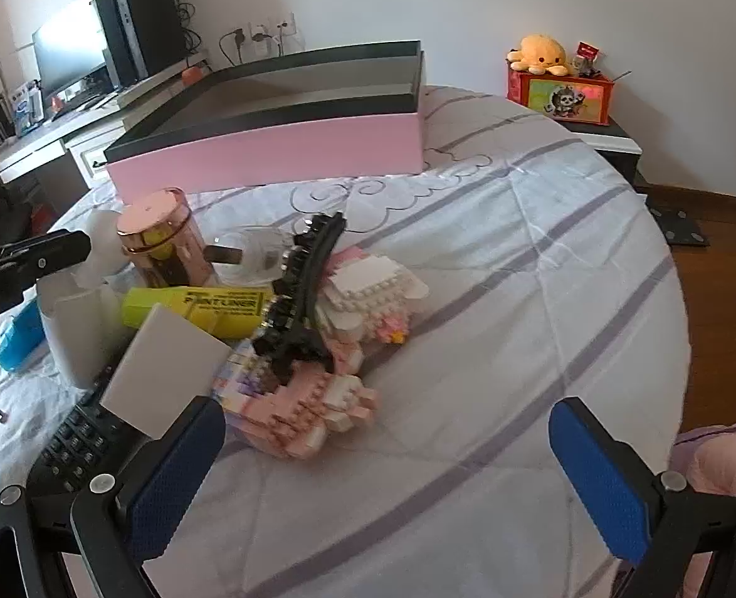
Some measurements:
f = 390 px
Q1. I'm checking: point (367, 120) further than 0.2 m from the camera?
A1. Yes

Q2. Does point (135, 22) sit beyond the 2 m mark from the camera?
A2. No

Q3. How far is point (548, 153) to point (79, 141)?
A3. 1.274 m

